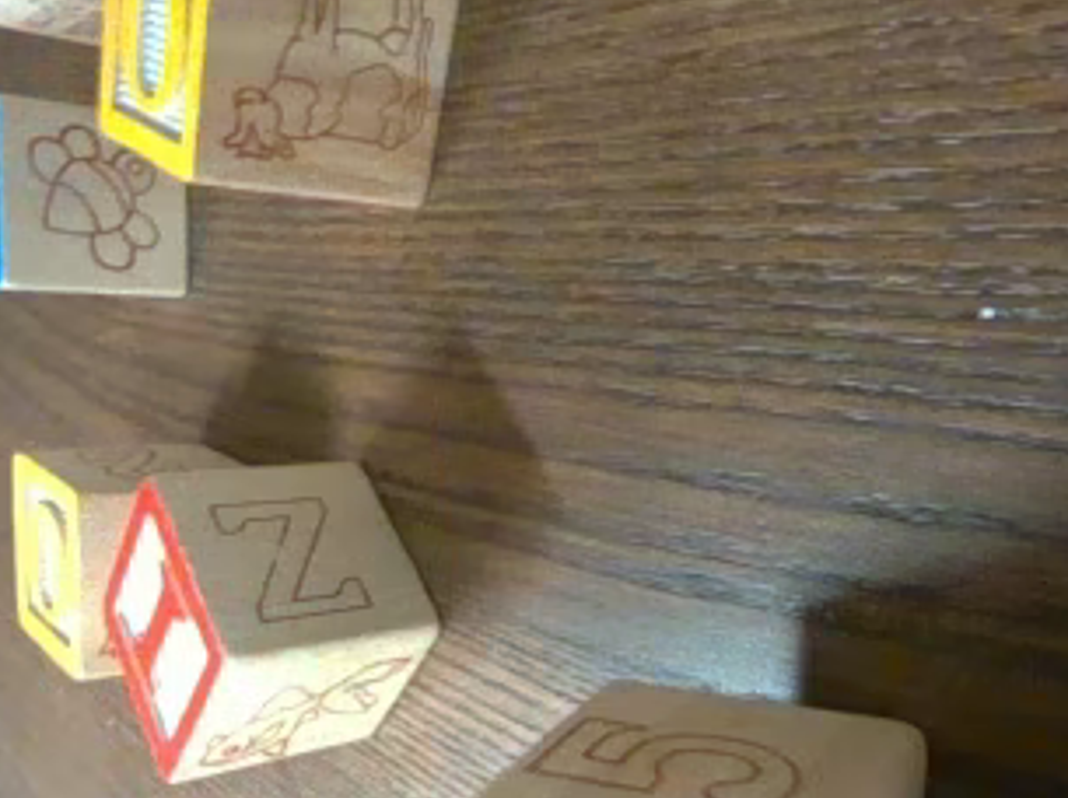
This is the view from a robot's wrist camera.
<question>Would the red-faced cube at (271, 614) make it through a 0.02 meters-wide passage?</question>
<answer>no</answer>
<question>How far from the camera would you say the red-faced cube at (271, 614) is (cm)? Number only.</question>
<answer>13.7</answer>
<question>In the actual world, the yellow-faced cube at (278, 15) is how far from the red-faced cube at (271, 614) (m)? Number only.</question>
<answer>0.068</answer>
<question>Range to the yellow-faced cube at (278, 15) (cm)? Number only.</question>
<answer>12.3</answer>
